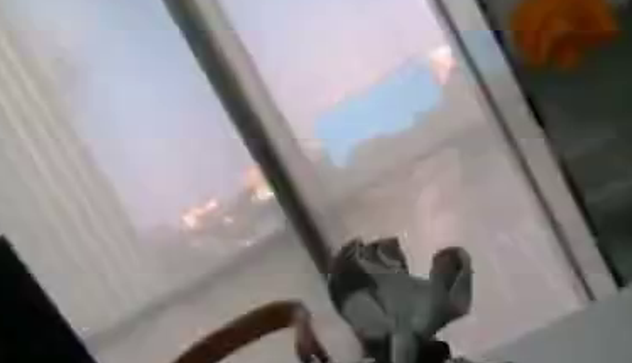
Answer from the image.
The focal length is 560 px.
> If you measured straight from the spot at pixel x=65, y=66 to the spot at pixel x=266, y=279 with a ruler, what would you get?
~0.98 m
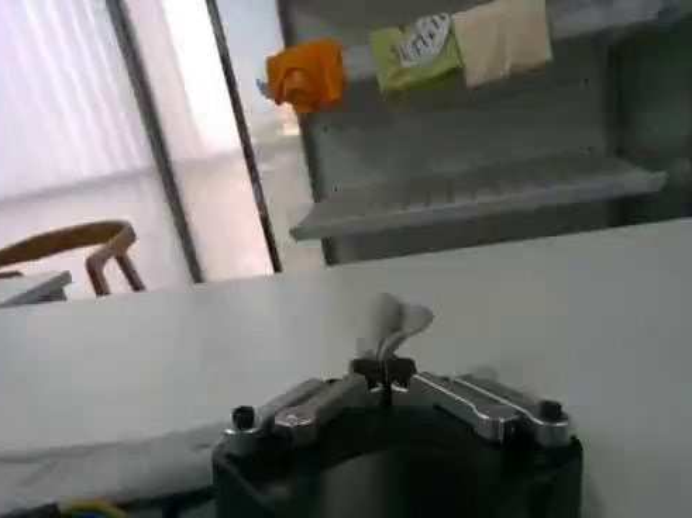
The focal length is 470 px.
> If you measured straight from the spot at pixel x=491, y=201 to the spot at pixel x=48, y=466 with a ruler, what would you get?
~0.99 m
